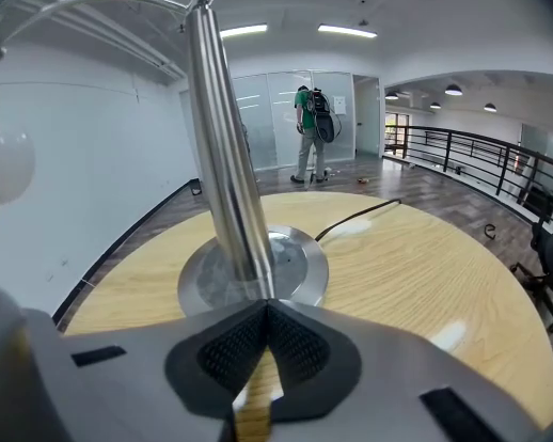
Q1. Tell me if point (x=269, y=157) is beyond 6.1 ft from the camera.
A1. yes

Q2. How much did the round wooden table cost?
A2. I can't tell the table's price from the photo.

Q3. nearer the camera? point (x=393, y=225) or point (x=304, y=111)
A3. point (x=393, y=225)

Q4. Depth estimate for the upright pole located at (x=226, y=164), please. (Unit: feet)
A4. 0.3 ft

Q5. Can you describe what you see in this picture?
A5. A gripper is over a round wooden tabletop with a shiny metal pole on a round base, while a person wearing a backpack stands near glass panels in a large room.

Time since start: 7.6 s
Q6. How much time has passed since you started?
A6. 7.6 seconds have passed since the start.

